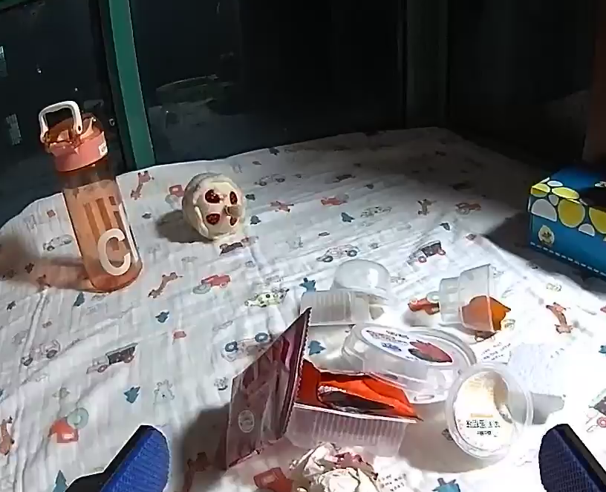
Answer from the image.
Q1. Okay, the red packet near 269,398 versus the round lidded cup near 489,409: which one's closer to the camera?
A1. The red packet, I think.

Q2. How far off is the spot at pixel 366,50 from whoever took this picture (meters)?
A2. Around 0.878 meters.

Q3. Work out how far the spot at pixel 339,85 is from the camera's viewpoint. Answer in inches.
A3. About 34.8 inches.

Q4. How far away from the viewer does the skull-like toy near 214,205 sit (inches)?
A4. The camera is 23.1 inches from the skull-like toy near 214,205.

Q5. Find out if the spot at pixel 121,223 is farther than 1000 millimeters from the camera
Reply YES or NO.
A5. NO

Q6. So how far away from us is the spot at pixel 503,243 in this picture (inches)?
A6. Approximately 21.3 inches.

